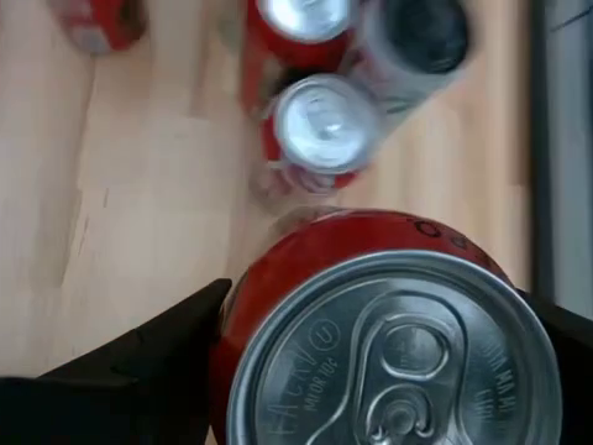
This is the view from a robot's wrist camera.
Between the surface at <481, 188> and the surface at <30, 131>, how far is it? Tell me briefly.
Answer:
My estimate is 14.7 in.
Depth check: is the surface at <30, 131> in front of the surface at <334, 271> from the camera's point of view?
Answer:
No.
How much distance separates the camera from the surface at <479, 310>? Tell me briefly.
Answer:
The depth is 2.9 in.
